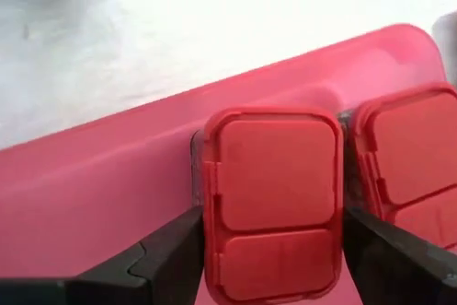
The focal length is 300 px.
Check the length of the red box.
about 6.8 centimetres
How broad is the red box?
about 4.8 centimetres
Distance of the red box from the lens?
about 10.2 centimetres
